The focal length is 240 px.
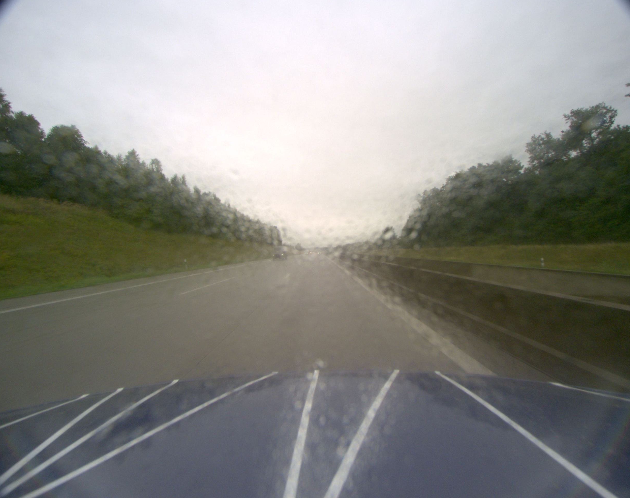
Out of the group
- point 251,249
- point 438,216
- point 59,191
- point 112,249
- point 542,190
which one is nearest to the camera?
point 112,249

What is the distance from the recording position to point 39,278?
526 inches

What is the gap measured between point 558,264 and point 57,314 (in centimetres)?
3869

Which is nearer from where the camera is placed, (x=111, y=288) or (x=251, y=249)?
(x=111, y=288)

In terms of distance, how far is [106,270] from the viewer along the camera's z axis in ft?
57.0

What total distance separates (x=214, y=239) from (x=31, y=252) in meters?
36.9

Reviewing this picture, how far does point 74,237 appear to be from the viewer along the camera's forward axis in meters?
20.9

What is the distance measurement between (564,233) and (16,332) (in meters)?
55.7

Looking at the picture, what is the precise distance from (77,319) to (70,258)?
51.5 feet

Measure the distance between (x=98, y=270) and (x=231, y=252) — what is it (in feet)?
101

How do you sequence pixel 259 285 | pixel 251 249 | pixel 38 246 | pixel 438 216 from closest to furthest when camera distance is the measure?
pixel 259 285 → pixel 38 246 → pixel 251 249 → pixel 438 216

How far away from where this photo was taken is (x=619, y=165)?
2921 centimetres

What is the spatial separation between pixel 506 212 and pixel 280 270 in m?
58.2

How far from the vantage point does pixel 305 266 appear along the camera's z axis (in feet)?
80.3

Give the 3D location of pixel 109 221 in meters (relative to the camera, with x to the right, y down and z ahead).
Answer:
(-25.14, -3.31, 29.07)

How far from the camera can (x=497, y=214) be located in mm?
54450

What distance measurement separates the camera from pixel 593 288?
4787 mm

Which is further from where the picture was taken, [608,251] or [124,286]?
[608,251]

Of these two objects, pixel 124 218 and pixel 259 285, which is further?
pixel 124 218

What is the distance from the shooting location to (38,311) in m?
7.45

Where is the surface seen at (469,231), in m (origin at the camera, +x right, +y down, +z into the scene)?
(38.44, -4.27, 58.11)

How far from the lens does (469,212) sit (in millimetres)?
60674

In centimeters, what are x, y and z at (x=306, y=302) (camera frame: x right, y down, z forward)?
(-27, 173, 757)
